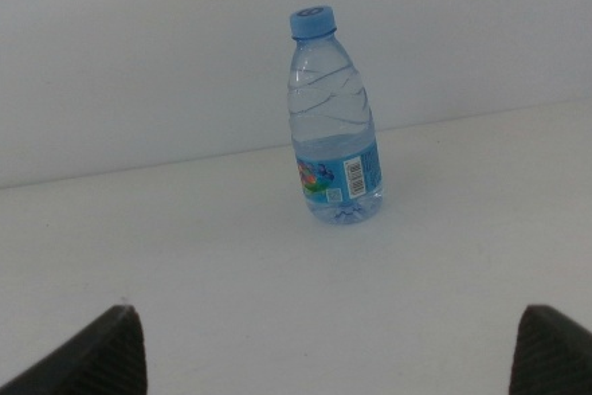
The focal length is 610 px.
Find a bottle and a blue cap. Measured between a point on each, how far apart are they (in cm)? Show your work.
Bottle: pixel (328, 100), depth ~ 44.8 cm
Blue cap: pixel (313, 20), depth ~ 42.7 cm
Offset in the image plane ~ 5.4 cm
Depth offset = 44.8 - 42.7 = 2.1 cm
Distance = sqrt(offset in the image plane**2 + depth offset**2) = sqrt(5.4**2 + 2.1**2) = 5.8 cm
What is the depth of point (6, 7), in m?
0.596
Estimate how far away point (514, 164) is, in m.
0.523
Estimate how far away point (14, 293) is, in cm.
49.5
